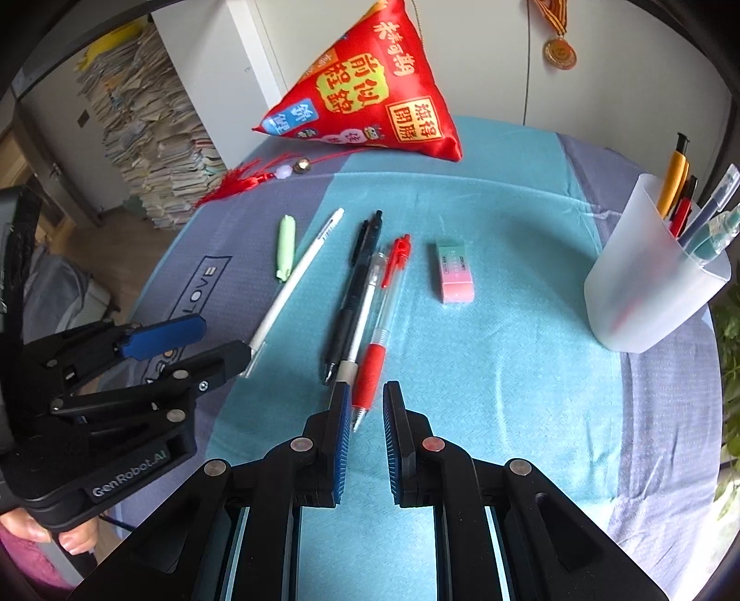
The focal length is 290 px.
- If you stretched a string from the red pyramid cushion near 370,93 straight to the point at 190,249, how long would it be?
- 23.6cm
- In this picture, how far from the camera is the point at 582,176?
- 21.5cm
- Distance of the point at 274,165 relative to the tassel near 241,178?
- 4.7cm
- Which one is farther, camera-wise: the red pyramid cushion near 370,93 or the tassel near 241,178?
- the tassel
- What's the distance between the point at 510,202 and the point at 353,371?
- 18.8cm
